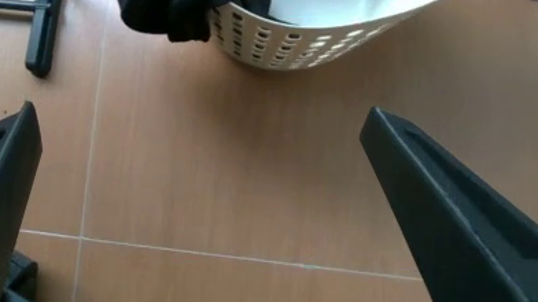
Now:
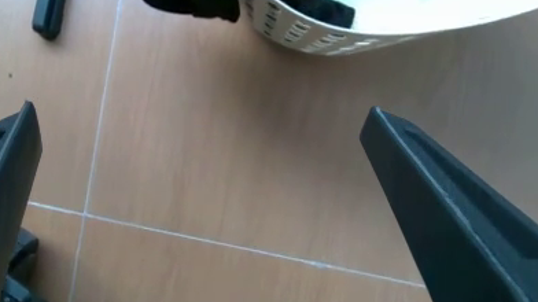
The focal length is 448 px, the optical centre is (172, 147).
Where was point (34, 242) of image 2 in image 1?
[34, 266]
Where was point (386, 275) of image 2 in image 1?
[371, 270]
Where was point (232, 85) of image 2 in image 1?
[211, 106]
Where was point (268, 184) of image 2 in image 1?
[252, 194]
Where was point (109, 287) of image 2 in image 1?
out of view
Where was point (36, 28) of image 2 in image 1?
[28, 66]
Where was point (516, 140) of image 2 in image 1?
[470, 134]
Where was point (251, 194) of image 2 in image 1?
[237, 204]
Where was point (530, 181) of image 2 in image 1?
[488, 171]
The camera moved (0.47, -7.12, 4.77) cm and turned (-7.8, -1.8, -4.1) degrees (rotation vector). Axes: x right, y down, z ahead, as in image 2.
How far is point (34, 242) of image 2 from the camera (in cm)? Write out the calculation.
Match in image 1: (34, 266)
Lens distortion: small
With the camera's turn undone = (34, 266) rotated by (7.8, 1.8, 4.1) degrees = (47, 193)
Parallax in y = 193 − 242 = -49 px
Pixels from centre = 193 − 147 = 46 px
Depth = (focal length × move down − pixels from centre × move ahead) ÷ parallax = (448 × (-7.12) − 46 × 4.77) ÷ (-49) = (-3189.76 − 219.42) ÷ (-49) = -3409.18 ÷ (-49) = 69.6 cm
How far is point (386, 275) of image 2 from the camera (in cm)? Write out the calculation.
Match in image 1: (371, 270)
Lens distortion: small
With the camera's turn undone = (371, 270) rotated by (7.8, 1.8, 4.1) degrees = (375, 222)
Parallax in y = 222 − 275 = -53 px
Pixels from centre = 222 − 147 = 75 px
Depth = (focal length × move down − pixels from centre × move ahead) ÷ parallax = (448 × (-7.12) − 75 × 4.77) ÷ (-53) = (-3189.76 − 357.75) ÷ (-53) = -3547.51 ÷ (-53) = 66.9 cm
